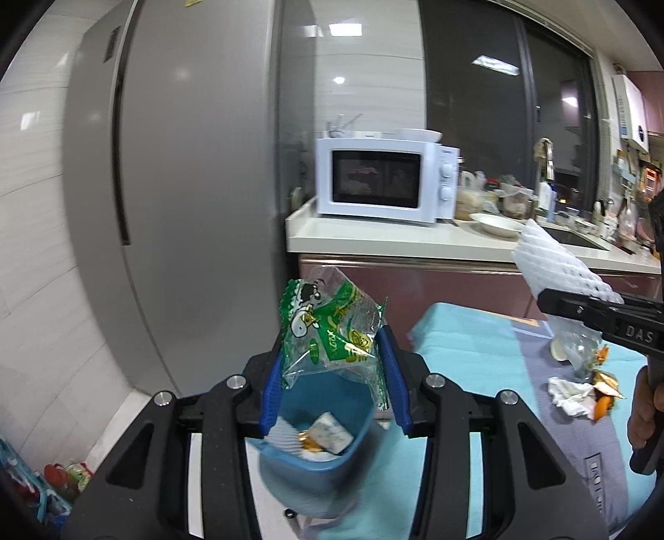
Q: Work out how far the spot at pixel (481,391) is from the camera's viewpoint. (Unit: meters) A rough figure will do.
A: The camera is 0.28 meters from the spot at pixel (481,391).
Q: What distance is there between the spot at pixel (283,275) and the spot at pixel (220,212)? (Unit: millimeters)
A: It's about 233 millimeters.
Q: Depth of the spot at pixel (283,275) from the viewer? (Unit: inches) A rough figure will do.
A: Somewhere near 26 inches.
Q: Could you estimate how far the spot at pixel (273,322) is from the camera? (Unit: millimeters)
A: 643 millimeters.
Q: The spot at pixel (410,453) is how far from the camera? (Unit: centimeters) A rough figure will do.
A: I'd say 22 centimeters.
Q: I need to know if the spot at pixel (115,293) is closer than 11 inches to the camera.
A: No
